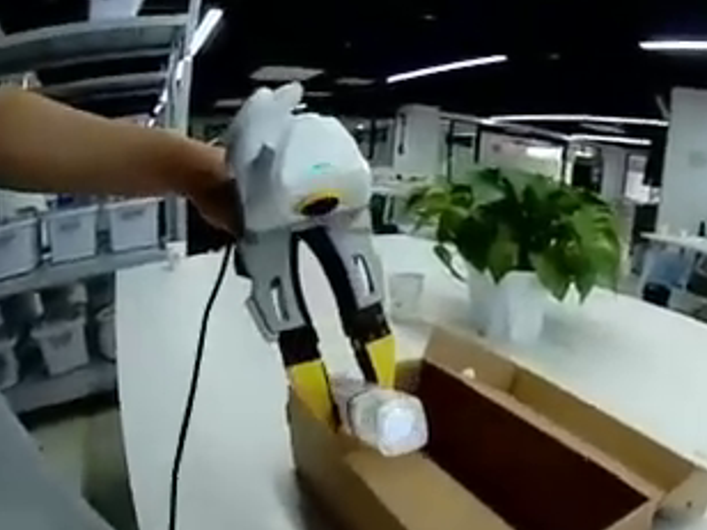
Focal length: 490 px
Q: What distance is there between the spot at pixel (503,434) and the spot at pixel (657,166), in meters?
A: 5.79 m
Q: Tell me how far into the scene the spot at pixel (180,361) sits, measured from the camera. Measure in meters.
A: 0.74 m
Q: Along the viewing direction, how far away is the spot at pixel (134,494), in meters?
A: 0.41 m
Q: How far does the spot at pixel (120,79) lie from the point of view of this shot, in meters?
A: 3.00 m
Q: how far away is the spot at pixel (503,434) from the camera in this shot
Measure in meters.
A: 0.38 m
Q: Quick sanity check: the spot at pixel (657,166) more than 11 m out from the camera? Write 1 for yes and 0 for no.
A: 0
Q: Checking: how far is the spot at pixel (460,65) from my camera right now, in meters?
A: 5.38 m
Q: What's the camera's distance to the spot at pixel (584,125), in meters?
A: 5.33 m
